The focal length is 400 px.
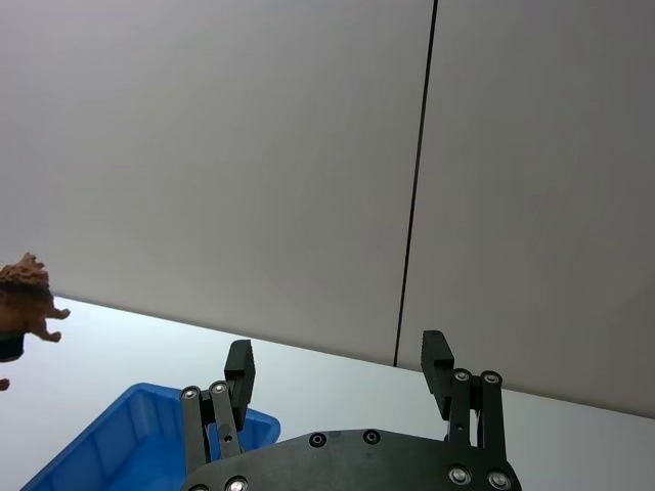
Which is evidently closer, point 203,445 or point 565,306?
point 203,445

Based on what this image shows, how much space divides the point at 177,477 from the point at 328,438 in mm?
388

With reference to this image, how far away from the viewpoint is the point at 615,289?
0.468 m

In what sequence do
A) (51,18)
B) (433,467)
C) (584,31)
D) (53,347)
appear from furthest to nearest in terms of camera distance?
(53,347) → (51,18) → (584,31) → (433,467)

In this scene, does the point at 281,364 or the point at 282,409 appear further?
the point at 281,364

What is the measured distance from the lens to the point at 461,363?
1.846ft

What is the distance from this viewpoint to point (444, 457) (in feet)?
0.344

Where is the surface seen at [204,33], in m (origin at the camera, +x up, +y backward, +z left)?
(0.257, -0.483, 0.147)

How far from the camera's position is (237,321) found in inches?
25.14

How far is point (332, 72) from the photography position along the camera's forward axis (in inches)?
18.22

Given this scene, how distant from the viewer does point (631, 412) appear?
523mm

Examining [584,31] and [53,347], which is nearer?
[584,31]

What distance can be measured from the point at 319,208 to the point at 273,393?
25.2 centimetres

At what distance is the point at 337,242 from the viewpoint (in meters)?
0.542

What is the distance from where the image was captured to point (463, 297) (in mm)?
525

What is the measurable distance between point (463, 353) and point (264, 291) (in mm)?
297

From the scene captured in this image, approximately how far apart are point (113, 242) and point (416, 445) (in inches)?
25.60

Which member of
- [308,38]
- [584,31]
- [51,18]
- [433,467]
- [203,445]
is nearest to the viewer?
[433,467]

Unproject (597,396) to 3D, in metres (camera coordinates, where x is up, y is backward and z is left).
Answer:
(-0.199, -0.527, -0.358)

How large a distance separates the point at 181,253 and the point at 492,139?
0.459m

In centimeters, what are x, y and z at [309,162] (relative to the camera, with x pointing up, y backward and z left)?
(10.6, -51.0, 2.1)

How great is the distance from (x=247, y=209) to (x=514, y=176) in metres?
0.339

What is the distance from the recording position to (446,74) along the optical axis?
1.419ft
